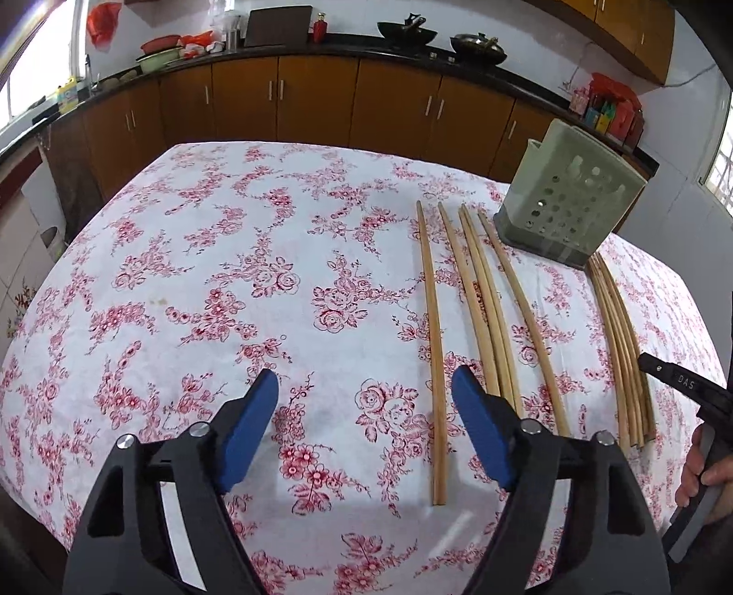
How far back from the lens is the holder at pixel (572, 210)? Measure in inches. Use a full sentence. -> Seen from the camera, the holder at pixel (572, 210) lies at a depth of 9 in.
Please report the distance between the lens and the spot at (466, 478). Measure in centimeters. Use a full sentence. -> Relative to the camera, the spot at (466, 478) sits at a depth of 13 cm.
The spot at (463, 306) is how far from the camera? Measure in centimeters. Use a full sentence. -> In this image, the depth of the spot at (463, 306) is roughly 21 cm.
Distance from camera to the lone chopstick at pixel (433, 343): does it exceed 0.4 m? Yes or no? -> no
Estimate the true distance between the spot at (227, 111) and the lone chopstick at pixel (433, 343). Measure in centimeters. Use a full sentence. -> The direct distance between the spot at (227, 111) and the lone chopstick at pixel (433, 343) works out to 158 cm.
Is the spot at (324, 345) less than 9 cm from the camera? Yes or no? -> no
